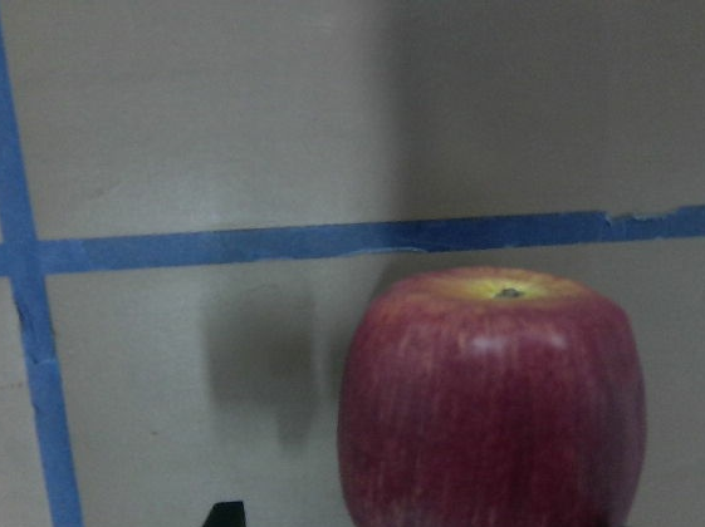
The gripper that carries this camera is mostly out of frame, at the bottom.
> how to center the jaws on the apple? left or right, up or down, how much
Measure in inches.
0.5 in to the right, 1.5 in up.
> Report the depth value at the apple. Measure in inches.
4.9 in.
